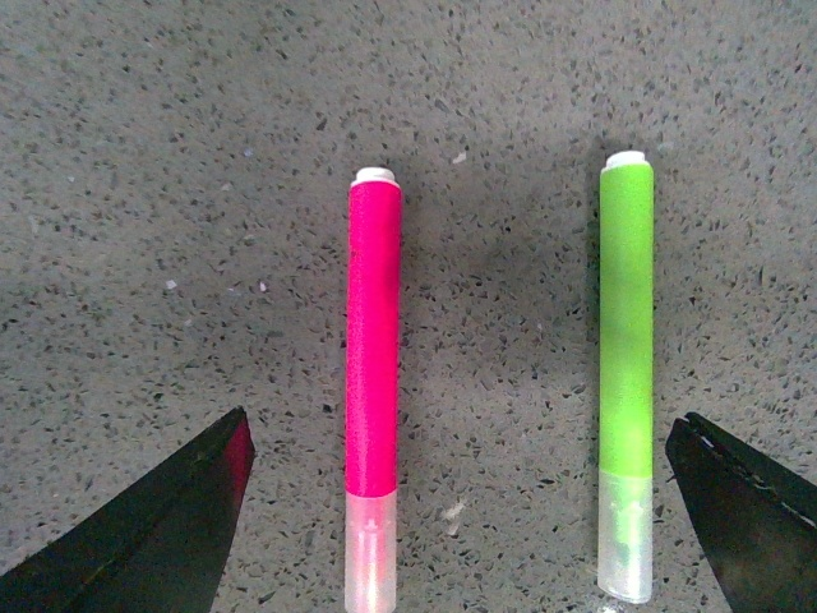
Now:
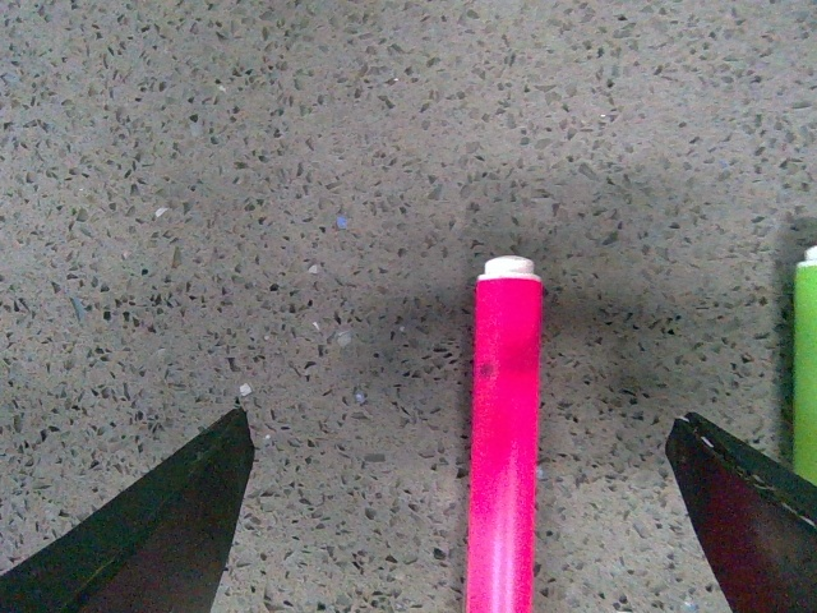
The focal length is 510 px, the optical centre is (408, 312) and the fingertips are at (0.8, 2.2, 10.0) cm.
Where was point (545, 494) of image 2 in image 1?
[411, 359]
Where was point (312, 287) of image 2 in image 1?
[224, 202]
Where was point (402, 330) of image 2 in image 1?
[296, 233]
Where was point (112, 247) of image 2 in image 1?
[61, 173]
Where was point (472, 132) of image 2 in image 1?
[350, 77]
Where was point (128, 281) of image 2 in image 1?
[74, 200]
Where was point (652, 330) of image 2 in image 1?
[493, 228]
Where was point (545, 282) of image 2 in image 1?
[408, 192]
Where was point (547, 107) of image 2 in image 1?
[409, 57]
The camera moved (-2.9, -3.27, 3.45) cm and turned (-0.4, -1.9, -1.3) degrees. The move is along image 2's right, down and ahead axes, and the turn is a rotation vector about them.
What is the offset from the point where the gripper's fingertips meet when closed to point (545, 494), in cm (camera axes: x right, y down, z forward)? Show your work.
Same point in image 1: (411, 359)
Lens distortion: small
Corrected for the turn = (411, 359) rotated by (0.4, 1.9, 1.3) degrees = (427, 356)
Disparity in y = 356 − 494 = -138 px
Pixels from centre = 356 − 312 = 44 px
Depth = (focal length × move down − pixels from centre × move ahead) / disparity = (510 × (-3.27) − 44 × 3.45) / (-138) = (-1667.7 − 151.8) / (-138) = -1819.5 / (-138) = 13.2 cm
Right of the camera = (x − centre x) × depth / focal length = (545 − 408) × 13.2 / 510 = 3.5 cm
Down from the camera = (y − centre y) × depth / focal length = (494 − 312) × 13.2 / 510 = 4.7 cm
Offset = (right, down, depth) − fingertips = (3.5, 4.7, 13.2) − (0.8, 2.2, 10.0) = (2.7, 2.5, 3.2) cm
Between the fingers? no
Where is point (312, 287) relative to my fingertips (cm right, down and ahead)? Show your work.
Same point in image 1: (224, 202)
Lens distortion: small
Corrected for the turn = (224, 202) rotated by (0.4, 1.9, 1.3) degrees = (245, 196)
Disparity in y = 196 − 287 = -91 px
Pixels from centre = 196 − 312 = -116 px
Depth = (focal length × move down − pixels from centre × move ahead) / disparity = (510 × (-3.27) − (-116) × 3.45) / (-91) = (-1667.7 − (-400.2)) / (-91) = -1267.5 / (-91) = 13.9 cm
Right of the camera = (x − centre x) × depth / focal length = (312 − 408) × 13.9 / 510 = -2.6 cm
Down from the camera = (y − centre y) × depth / focal length = (287 − 312) × 13.9 / 510 = -0.7 cm
Offset = (right, down, depth) − fingertips = (-2.6, -0.7, 13.9) − (0.8, 2.2, 10.0) = (-3.4, -2.9, 3.9) cm
Between the fingers? no
